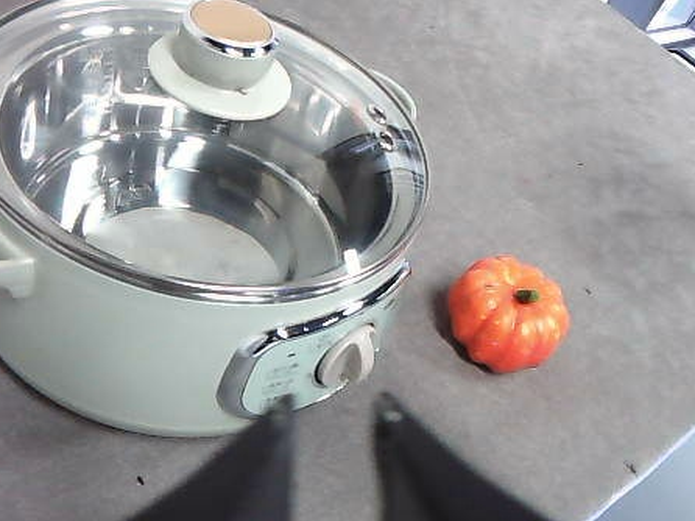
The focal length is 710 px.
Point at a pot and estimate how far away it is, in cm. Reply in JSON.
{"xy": [92, 337], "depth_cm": 31.7}
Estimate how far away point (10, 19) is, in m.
0.369
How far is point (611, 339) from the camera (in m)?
0.564
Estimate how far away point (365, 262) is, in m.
0.342
